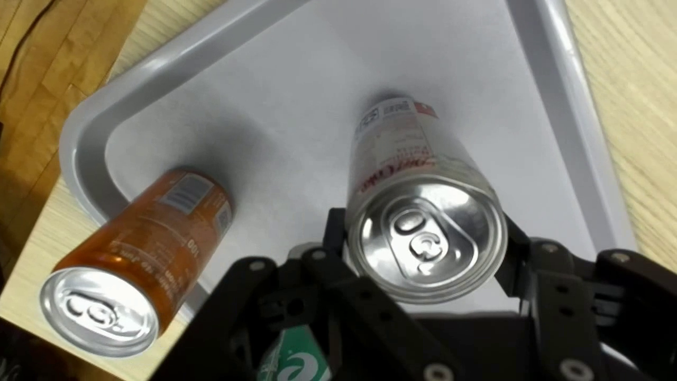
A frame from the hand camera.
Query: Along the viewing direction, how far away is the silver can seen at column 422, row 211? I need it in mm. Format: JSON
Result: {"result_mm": 135}
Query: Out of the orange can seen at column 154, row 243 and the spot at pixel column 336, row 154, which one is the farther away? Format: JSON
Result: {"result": "spot at pixel column 336, row 154"}
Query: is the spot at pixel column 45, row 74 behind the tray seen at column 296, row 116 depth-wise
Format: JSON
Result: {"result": true}
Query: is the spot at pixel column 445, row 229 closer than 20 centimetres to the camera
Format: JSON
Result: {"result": true}
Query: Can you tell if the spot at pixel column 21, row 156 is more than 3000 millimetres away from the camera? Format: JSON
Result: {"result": false}
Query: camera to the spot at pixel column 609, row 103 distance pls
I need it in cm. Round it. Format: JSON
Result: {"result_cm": 22}
